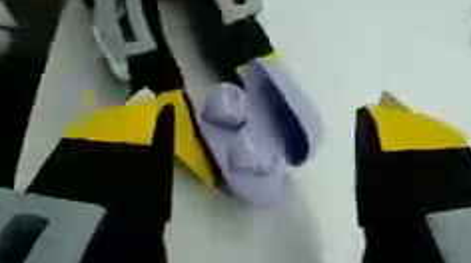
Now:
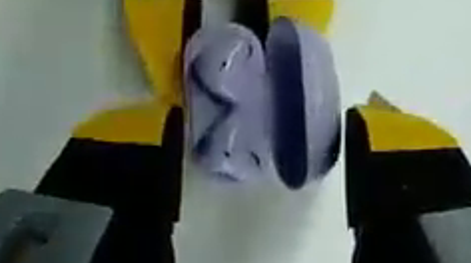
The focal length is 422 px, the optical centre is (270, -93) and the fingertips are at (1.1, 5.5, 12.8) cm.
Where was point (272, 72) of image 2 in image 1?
[259, 97]
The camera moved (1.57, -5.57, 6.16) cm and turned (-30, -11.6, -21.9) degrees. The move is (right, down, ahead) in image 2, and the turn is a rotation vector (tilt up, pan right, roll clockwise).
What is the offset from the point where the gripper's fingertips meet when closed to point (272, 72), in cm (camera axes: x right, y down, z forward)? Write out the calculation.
Match in image 1: (259, 97)
Lens distortion: significant, but it mostly cancels in the depth
With the camera's turn undone = (259, 97) rotated by (30, 11.6, 21.9) degrees = (318, -131)
Disparity in y = -131 - 72 = -203 px
Pixels from centre = -131 - (-93) = -38 px
Depth = (focal length * move down - pixels from centre * move ahead) / disparity = (422 * (-5.57) - (-38) * 6.16) / (-203) = (-2350.54 - (-234.08)) / (-203) = -2116.46 / (-203) = 10.4 cm
Right of the camera ≈ 0.1 cm
Down from the camera ≈ 4.3 cm
Offset = (right, down, depth) - fingertips = (0.1, 4.3, 10.4) - (1.1, 5.5, 12.8) = (-1.0, -1.2, -2.4) cm
Would the fingertips close on that exact spot? maybe
